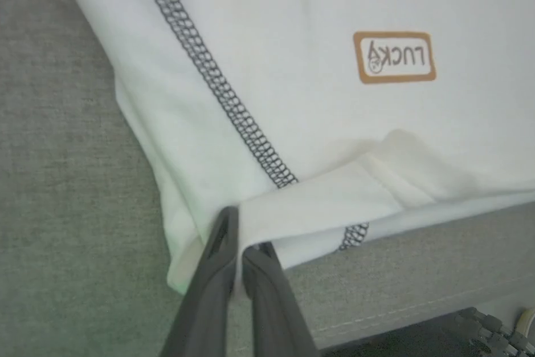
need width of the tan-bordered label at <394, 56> approx. 24 millimeters
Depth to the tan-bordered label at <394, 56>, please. approx. 134 millimeters
